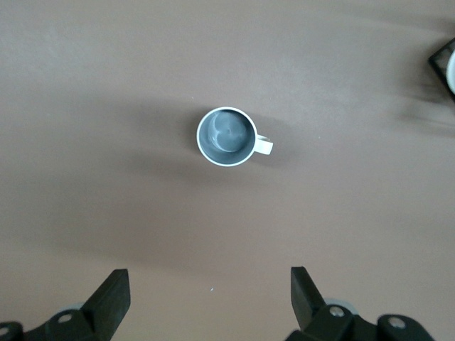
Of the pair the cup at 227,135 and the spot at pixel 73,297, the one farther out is the spot at pixel 73,297.
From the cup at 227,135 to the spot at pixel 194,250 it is 22.6 cm.
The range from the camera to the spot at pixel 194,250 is 52.1 cm.
